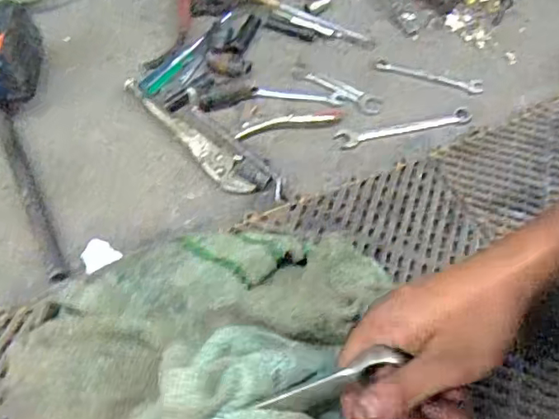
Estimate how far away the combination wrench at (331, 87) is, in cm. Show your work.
Edge pixels: (293, 67), (379, 110)
Real size parallel to the image plane ≈ 13.0 cm
Size in pixels = √((379 - 293)² + (110 - 67)²) = 96 px
Focal length ≈ 550 px
Distance = focal length · real size / size in pixels = 550 · 13.0 / 96 = 74.5 cm
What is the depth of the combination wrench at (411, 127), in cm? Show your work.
Edge pixels: (336, 140), (471, 115)
Real size parallel to the image plane ≈ 17.7 cm
Size in pixels = √((471 - 336)² + (140 - 115)²) = 137 px
Distance = focal length · real size / size in pixels = 550 · 17.7 / 137 = 71.1 cm
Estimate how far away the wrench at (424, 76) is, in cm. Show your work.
Edge pixels: (373, 65), (483, 90)
Real size parallel to the image plane ≈ 15.6 cm
Size in pixels = √((483 - 373)² + (90 - 65)²) = 113 px
Distance = focal length · real size / size in pixels = 550 · 15.6 / 113 = 75.9 cm
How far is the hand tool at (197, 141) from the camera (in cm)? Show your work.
Edge pixels: (125, 90), (281, 196)
Real size parallel to the image plane ≈ 23.4 cm
Size in pixels = √((281 - 125)² + (196 - 90)²) = 189 px
Distance = focal length · real size / size in pixels = 550 · 23.4 / 189 = 68.1 cm
